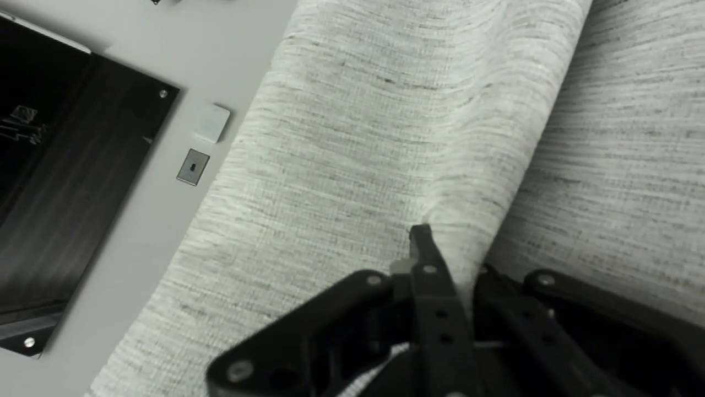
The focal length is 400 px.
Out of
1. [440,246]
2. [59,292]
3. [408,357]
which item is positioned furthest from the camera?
[59,292]

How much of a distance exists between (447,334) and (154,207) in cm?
140.6

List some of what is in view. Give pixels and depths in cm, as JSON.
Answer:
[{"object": "pale wall", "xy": [231, 50], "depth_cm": 145.0}, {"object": "dark glossy panel", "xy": [71, 177], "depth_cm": 130.1}]

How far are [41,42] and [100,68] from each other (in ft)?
0.599

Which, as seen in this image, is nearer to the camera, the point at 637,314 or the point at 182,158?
the point at 637,314

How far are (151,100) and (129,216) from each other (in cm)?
40.4

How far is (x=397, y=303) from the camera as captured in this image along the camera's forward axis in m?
0.120

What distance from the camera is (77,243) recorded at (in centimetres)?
126.2

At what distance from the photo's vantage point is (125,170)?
1333 millimetres

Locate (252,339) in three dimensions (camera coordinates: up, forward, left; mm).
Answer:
(-33, 96, 24)

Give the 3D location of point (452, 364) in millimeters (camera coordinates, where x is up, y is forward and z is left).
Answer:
(-32, 79, -19)

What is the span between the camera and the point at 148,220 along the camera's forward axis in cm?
131.5

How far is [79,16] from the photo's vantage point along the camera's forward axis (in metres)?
1.378

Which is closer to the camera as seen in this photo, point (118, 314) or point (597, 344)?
point (597, 344)

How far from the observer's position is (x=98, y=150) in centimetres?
133.0

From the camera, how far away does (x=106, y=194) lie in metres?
1.309

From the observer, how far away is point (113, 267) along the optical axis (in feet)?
4.171

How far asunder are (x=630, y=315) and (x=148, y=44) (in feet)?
5.326
